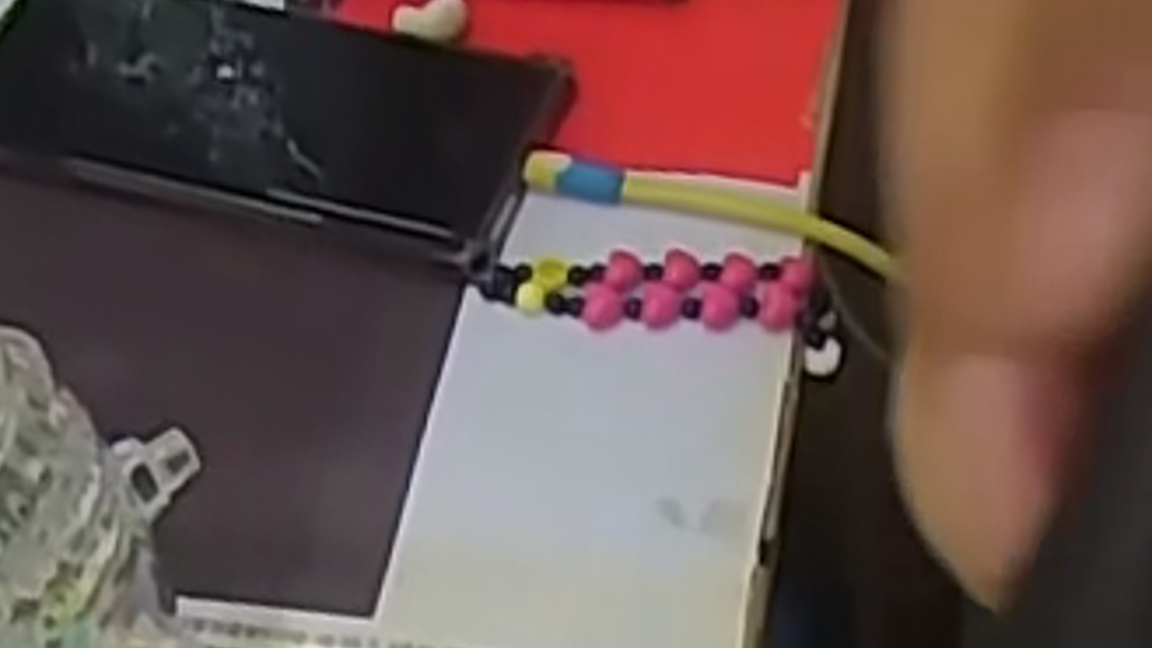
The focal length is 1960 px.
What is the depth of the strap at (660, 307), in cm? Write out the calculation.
Edge pixels: (483, 268), (843, 346)
True size: about 9.3 cm
Apparent size = sqrt((843 - 483)^2 + (346 - 268)^2) = 368 px
Depth = focal length * true size / apparent size = 1960 * 9.3 / 368 = 49.5 cm
